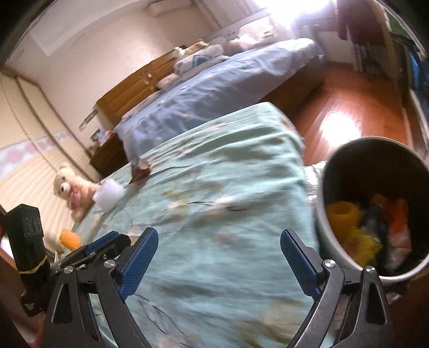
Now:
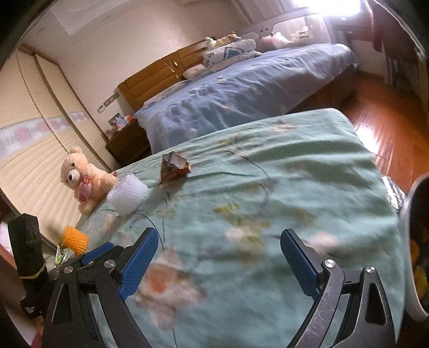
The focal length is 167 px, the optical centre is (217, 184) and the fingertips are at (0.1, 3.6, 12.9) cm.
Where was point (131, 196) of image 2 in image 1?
[111, 194]
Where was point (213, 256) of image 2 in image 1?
[159, 222]
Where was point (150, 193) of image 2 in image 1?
[125, 191]
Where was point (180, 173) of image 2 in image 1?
[145, 173]
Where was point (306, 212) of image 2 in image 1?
[217, 184]
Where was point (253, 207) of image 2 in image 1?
[185, 186]
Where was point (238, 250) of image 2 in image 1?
[173, 215]
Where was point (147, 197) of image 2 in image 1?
[123, 195]
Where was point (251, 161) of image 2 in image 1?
[191, 156]
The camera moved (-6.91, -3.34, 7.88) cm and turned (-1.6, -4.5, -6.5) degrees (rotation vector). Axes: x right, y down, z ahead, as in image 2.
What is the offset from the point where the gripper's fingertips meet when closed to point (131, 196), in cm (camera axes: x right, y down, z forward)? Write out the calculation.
Match in image 1: (111, 194)
Lens distortion: too large to triangulate
Estimated depth ≈ 28.0 cm
Right of the camera ≈ -16.2 cm
Down from the camera ≈ 2.3 cm
From the fingertips = (right, down, depth) - fingertips = (-16.2, 2.3, 28.0) - (0.1, 3.6, 12.9) = (-16.3, -1.3, 15.1) cm
Between the fingers? no
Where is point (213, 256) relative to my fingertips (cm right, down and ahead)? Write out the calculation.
Match in image 1: (159, 222)
Lens distortion: small
With the camera's turn undone = (159, 222) rotated by (1.6, 4.5, 6.5) degrees = (170, 210)
Disparity in y = 210 - 256 = -46 px
Pixels from centre = 210 - 184 = 26 px
Depth = (focal length × move down - pixels from centre × move ahead) / disparity = (167 × (-3.34) - 26 × 7.88) / (-46) = (-557.78 - 204.88) / (-46) = -762.66 / (-46) = 16.6 cm
Right of the camera ≈ -0.5 cm
Down from the camera ≈ 7.7 cm
From the fingertips = (right, down, depth) - fingertips = (-0.5, 7.7, 16.6) - (0.1, 3.6, 12.9) = (-0.6, 4.1, 3.7) cm
Between the fingers? no
